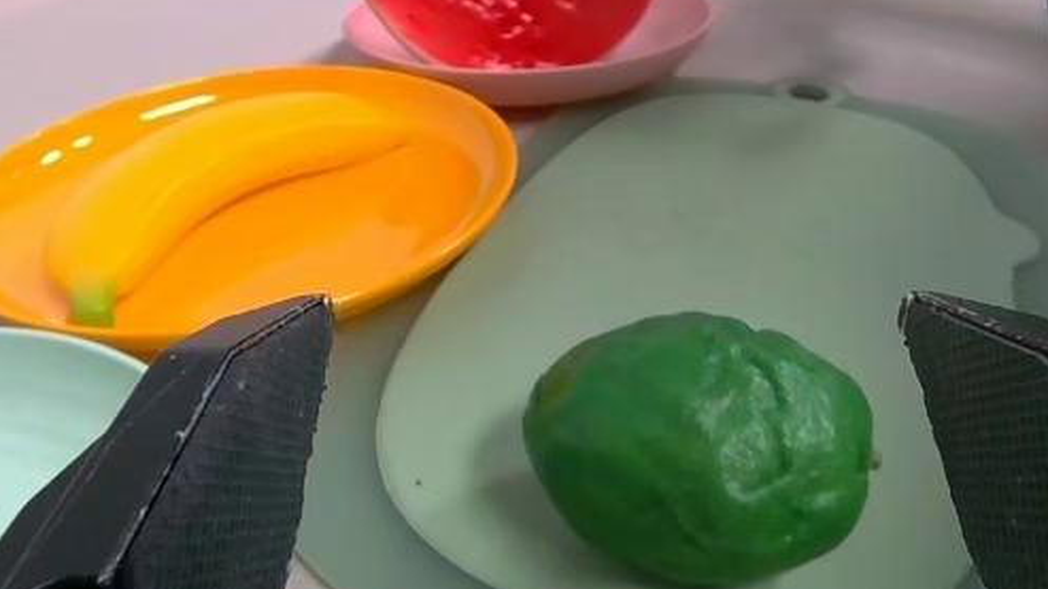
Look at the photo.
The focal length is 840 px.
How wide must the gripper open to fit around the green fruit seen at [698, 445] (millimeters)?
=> 67 millimeters.
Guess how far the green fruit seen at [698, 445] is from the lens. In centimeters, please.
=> 15.5 centimeters.
